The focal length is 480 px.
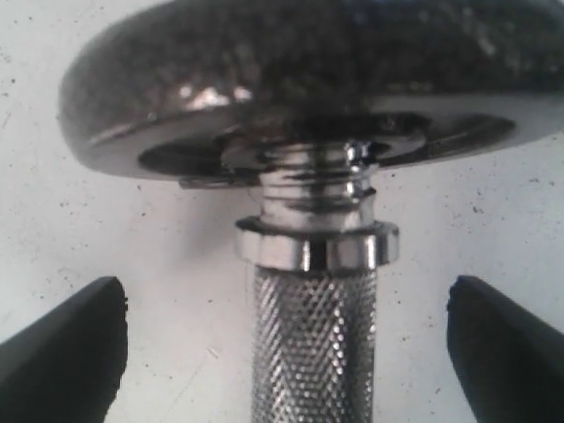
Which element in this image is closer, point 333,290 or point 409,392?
point 333,290

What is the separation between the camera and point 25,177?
0.140m

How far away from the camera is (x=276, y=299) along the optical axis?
9.0 cm

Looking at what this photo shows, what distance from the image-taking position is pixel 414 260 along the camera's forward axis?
0.157 metres

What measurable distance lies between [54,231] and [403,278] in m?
0.108

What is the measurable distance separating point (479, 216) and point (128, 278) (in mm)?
113

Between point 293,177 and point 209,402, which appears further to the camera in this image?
point 209,402

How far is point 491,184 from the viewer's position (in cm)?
15.8

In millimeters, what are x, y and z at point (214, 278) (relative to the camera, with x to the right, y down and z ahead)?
(-21, 21, 149)

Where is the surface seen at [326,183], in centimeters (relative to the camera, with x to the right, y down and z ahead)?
(0.8, -0.5, 8.5)

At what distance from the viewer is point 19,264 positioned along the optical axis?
14.2 cm

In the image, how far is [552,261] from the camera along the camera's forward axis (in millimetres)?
163

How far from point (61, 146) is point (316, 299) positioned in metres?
0.095

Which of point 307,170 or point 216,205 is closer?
point 307,170

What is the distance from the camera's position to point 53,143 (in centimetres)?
14.0

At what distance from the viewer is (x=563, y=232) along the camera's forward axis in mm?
163

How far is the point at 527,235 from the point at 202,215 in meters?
0.107
